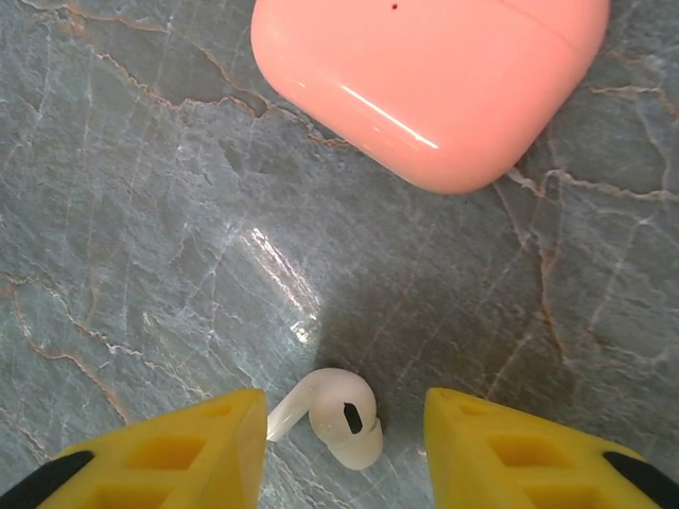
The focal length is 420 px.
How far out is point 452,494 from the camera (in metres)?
0.072

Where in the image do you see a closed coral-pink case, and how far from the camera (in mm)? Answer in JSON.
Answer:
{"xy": [435, 80], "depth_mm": 67}

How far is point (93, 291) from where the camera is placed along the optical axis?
5.03 inches

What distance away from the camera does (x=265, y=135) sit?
0.101 m

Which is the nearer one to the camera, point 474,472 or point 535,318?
point 474,472

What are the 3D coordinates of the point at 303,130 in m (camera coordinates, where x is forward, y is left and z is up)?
(0.097, 0.009, 0.028)

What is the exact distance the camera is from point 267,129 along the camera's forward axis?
101 mm

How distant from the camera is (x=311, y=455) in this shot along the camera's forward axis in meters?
0.106

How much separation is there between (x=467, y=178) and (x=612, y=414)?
5.5 cm

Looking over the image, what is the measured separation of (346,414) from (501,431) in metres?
0.032

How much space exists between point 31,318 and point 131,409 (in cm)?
5.0

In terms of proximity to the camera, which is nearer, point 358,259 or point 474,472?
point 474,472

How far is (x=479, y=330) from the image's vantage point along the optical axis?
8.8cm

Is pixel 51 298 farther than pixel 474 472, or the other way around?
pixel 51 298

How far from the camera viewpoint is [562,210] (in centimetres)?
8.0

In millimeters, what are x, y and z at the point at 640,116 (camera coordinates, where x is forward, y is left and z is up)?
(74, -53, 24)

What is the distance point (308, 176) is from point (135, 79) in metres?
0.059

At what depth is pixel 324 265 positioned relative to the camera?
0.324ft
